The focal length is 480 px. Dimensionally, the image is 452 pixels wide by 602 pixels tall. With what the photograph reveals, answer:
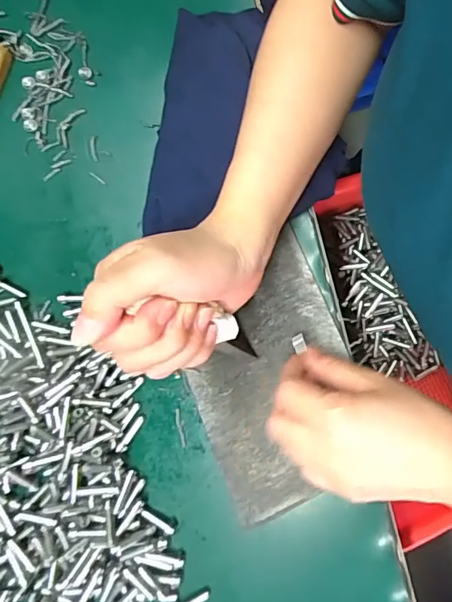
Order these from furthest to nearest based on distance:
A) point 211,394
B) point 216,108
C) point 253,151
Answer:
point 211,394
point 216,108
point 253,151

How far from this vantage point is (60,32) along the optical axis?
377mm

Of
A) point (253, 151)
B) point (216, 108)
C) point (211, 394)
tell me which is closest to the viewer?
point (253, 151)

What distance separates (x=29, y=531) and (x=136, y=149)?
27.4 centimetres

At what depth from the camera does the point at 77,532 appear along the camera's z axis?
36.7cm

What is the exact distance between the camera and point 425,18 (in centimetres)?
18.2

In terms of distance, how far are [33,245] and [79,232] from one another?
3.6 centimetres

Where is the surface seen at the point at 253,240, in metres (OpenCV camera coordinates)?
(0.018, -0.037, 0.281)

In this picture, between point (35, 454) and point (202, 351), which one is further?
point (35, 454)

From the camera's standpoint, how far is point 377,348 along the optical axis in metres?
0.45

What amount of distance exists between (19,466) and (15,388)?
5.3 centimetres

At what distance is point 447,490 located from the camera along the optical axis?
276mm

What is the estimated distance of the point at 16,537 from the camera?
38.1 cm

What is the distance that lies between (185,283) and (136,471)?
173 millimetres

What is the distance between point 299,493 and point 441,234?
215 millimetres

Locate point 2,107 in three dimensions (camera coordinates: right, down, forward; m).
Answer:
(-0.172, -0.155, 0.385)

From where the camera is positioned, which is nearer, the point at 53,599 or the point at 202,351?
the point at 202,351

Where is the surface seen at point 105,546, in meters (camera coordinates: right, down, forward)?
(-0.074, 0.154, 0.362)

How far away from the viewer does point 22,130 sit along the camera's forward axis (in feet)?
1.25

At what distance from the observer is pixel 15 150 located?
0.39 m

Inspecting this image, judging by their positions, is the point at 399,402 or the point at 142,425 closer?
the point at 399,402

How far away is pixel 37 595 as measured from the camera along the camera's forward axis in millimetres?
378

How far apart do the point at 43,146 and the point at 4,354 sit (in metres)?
0.16
